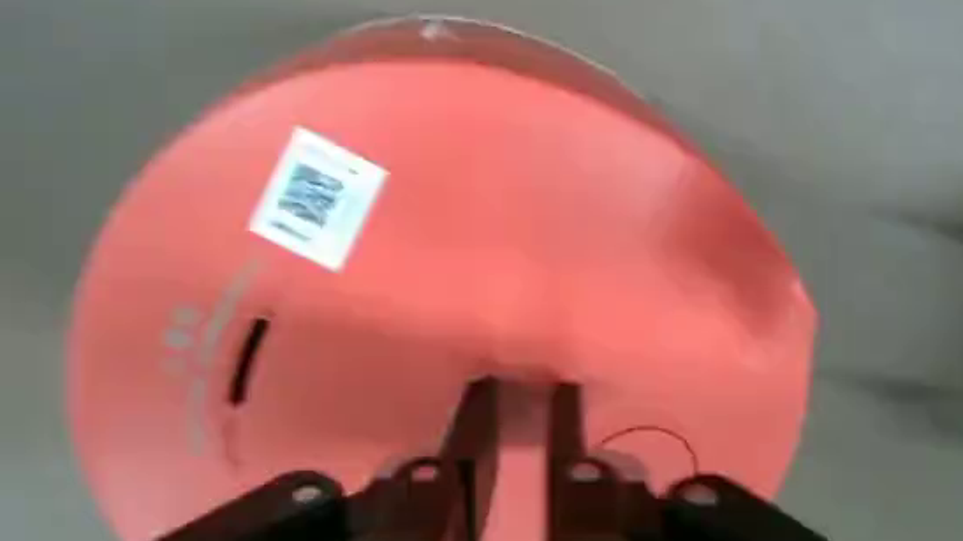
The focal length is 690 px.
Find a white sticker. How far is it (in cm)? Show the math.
Pixel: (323, 187)
Edges: (292, 249), (343, 149)
Size in pixels = sqrt((343 - 292)^2 + (249 - 149)^2) = 112 px
Physical size: about 2.5 cm
Depth = focal length * physical size / size in pixels = 690 * 2.5 / 112 = 15.4 cm
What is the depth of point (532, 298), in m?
0.15
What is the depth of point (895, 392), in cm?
39.2
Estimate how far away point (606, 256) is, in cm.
15.2
